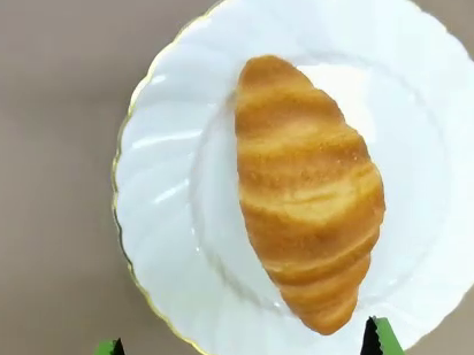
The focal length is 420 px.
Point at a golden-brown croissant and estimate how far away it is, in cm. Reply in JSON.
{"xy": [307, 190], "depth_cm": 17.3}
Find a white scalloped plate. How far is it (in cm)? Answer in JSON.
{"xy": [440, 128], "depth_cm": 20.2}
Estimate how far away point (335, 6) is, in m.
0.180
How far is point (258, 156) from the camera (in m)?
0.178
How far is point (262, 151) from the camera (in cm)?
17.7
